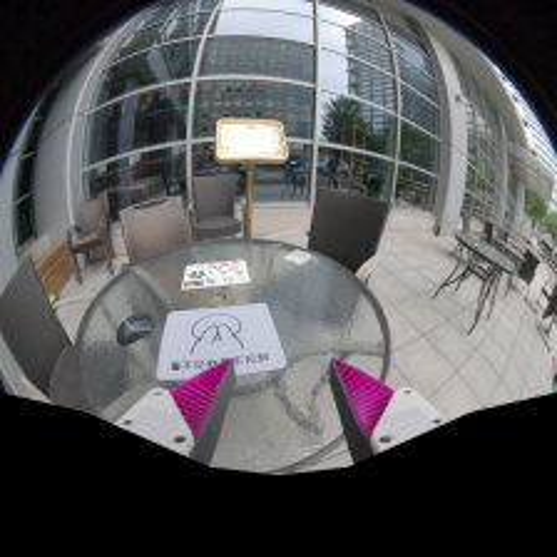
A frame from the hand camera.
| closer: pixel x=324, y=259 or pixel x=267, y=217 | Pixel x=324, y=259 |
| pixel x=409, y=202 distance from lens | 3.76 m |
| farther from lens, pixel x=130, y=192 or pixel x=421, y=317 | Pixel x=130, y=192 |
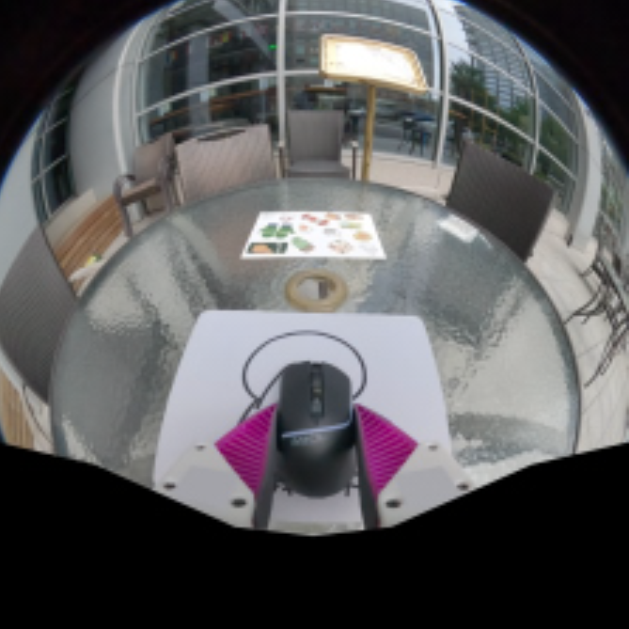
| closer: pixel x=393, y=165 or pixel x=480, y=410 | Pixel x=480, y=410 |
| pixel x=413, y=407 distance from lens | 0.20 m |
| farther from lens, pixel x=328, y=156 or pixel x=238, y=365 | Pixel x=328, y=156 |
